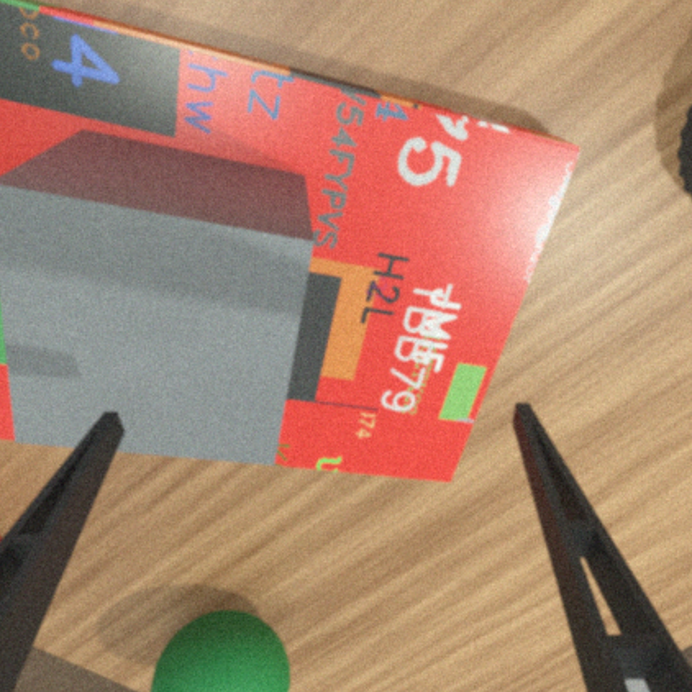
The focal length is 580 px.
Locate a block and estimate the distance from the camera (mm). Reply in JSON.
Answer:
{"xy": [151, 295], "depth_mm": 110}

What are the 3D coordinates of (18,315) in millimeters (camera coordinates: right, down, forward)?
(-59, -5, 110)

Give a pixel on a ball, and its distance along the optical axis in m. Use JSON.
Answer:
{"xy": [220, 686], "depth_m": 0.216}

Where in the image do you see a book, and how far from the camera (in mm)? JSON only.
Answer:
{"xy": [379, 199], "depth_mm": 159}

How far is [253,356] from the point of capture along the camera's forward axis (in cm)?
11.8

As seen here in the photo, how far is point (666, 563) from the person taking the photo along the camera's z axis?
0.276 metres

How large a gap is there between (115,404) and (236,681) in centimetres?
15.2

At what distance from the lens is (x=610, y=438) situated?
0.765 ft

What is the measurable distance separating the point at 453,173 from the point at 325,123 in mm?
36

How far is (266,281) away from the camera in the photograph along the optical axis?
111 mm

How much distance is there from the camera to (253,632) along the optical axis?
0.772ft

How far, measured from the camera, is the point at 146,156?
0.445 ft

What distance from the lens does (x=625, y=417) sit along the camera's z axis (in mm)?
228

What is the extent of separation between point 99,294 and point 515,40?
128 mm

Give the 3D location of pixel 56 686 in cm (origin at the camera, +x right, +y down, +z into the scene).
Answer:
(-77.5, 91.3, 155.3)

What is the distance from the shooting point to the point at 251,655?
0.741 feet
